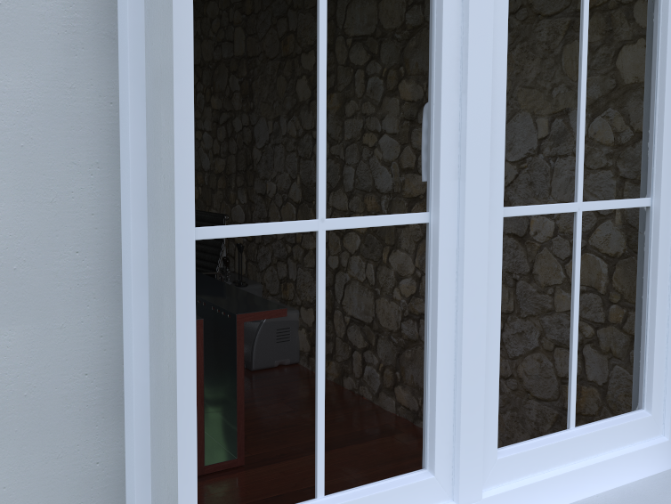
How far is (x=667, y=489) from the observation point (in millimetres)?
2079

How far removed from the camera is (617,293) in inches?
125

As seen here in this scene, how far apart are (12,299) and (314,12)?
12.8 ft

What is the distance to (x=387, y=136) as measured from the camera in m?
4.34

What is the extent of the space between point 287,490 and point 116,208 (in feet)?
7.97

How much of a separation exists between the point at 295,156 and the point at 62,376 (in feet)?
12.9

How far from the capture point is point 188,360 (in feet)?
4.60

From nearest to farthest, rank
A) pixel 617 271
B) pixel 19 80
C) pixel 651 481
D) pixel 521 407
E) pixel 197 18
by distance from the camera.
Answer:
pixel 19 80 → pixel 651 481 → pixel 617 271 → pixel 521 407 → pixel 197 18

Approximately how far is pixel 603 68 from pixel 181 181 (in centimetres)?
229

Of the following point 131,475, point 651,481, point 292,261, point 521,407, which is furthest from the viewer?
point 292,261

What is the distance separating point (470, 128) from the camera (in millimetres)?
1665

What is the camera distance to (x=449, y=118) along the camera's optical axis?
65.0 inches

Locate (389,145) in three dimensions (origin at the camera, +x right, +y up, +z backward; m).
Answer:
(0.30, 0.59, -4.34)

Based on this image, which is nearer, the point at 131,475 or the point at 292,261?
the point at 131,475

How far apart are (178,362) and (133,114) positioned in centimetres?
44

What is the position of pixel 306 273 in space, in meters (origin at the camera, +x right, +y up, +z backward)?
(-0.19, -0.14, -5.21)

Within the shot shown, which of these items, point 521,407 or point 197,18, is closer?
point 521,407

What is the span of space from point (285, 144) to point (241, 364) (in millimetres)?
2053

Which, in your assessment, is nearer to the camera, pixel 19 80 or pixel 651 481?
pixel 19 80

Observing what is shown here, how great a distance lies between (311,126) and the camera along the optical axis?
198 inches

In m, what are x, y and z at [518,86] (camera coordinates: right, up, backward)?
(0.81, 0.74, -3.50)

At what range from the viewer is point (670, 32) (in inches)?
78.8

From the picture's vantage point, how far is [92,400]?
4.73 feet
